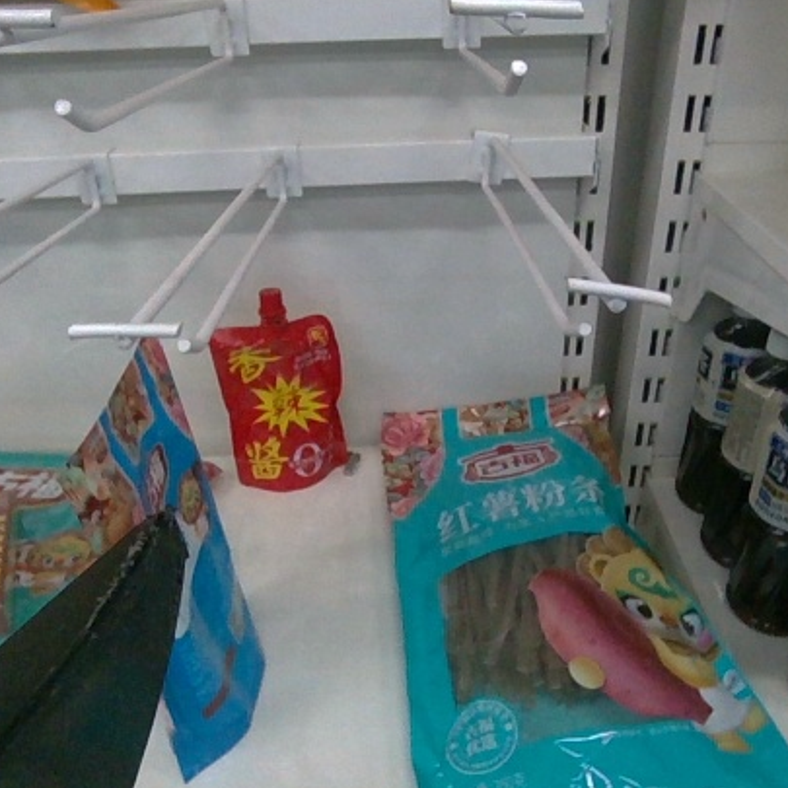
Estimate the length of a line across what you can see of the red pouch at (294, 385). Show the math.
Physical span ≈ 9.3 cm
Opposite edges: (225, 401), (341, 375)
Span in the image = sqrt((341 - 225)^2 + (401 - 375)^2) = 119 px
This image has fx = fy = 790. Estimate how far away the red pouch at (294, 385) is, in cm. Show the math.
Distance = focal length * physical span / span in the image = 790 * 9.3 / 119 = 61.7 cm
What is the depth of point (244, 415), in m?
0.620
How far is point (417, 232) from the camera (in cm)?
61.3
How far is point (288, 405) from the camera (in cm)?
62.5
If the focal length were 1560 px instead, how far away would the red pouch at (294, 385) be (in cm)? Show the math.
Distance = focal length * physical span / span in the image = 1560 * 9.3 / 119 = 121.9 cm
